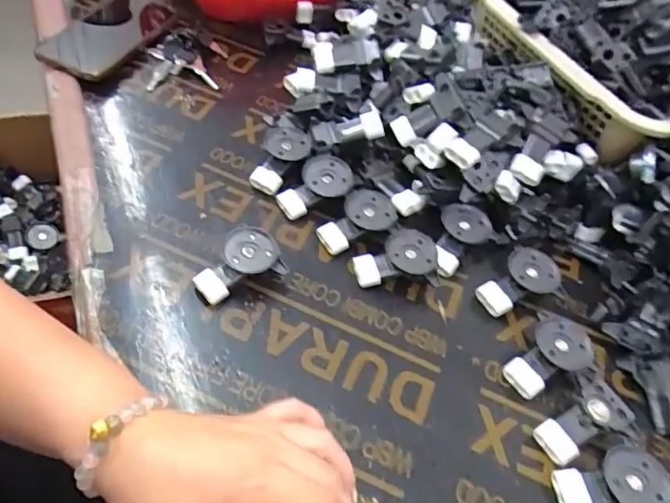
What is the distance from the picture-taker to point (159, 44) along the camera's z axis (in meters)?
0.576

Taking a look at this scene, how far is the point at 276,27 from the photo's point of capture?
60.1 cm

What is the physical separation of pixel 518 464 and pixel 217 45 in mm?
509

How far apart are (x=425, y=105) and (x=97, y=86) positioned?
325 mm

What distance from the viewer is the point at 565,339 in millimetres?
413

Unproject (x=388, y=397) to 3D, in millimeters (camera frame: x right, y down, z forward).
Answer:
(39, 106, 386)

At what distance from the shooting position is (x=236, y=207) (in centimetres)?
46.7

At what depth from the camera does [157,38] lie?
58.9cm

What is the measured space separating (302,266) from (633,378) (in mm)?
280

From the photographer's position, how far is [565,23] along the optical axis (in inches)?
21.10

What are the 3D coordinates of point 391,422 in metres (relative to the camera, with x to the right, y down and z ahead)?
(0.040, 0.121, 0.375)

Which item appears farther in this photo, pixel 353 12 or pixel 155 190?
pixel 353 12

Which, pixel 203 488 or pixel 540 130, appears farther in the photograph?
pixel 540 130

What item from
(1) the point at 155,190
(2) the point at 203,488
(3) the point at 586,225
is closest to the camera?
(2) the point at 203,488

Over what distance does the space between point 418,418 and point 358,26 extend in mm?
422

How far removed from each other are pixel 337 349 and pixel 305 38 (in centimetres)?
40.1

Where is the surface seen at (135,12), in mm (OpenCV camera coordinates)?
(-269, -322, 694)

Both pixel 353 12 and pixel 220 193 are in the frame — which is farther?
pixel 353 12

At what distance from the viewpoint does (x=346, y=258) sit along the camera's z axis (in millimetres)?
451

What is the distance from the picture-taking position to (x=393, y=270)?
43.6 centimetres

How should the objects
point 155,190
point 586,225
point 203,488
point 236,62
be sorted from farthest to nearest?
point 236,62, point 586,225, point 155,190, point 203,488

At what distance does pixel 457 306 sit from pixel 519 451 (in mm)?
121

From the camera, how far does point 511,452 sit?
37.9 centimetres
